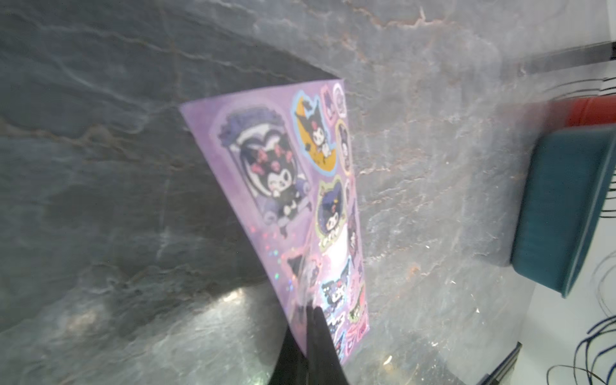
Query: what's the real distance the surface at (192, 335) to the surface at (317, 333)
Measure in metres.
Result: approx. 0.057 metres
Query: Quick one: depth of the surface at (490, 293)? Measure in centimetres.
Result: approx. 34.0 centimetres
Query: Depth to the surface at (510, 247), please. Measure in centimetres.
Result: approx. 35.0 centimetres
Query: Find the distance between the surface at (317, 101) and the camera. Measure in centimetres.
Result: approx. 9.8 centimetres
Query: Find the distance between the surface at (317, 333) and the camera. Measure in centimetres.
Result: approx. 7.5 centimetres
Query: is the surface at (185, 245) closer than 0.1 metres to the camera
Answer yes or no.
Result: yes
